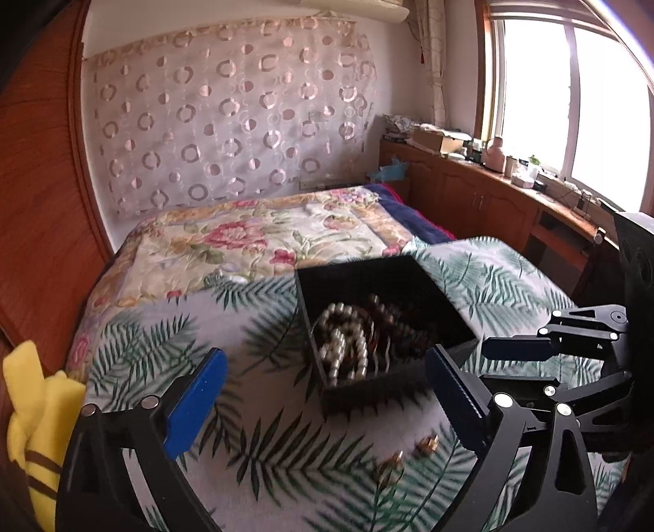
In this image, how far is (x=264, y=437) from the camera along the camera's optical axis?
0.161 meters

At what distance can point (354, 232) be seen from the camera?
3.293ft

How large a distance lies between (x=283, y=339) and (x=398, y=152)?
2014 millimetres

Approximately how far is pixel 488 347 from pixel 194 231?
3.802 ft

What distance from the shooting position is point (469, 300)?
0.284 m

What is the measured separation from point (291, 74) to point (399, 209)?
1.348 meters

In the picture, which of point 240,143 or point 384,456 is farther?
point 240,143

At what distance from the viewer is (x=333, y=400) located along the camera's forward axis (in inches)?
6.11

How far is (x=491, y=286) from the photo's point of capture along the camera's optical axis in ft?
0.999

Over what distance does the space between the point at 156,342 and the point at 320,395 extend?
7.33 inches

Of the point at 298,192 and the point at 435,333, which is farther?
the point at 298,192

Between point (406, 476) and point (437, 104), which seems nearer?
point (406, 476)

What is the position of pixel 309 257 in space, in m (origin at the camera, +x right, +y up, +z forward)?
(-0.059, 0.071, 0.848)

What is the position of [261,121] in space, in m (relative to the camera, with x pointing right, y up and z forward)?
(-0.489, 1.176, 1.572)

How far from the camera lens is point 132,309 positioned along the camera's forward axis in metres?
0.262

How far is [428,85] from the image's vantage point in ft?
4.992

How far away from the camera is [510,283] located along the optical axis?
12.19 inches
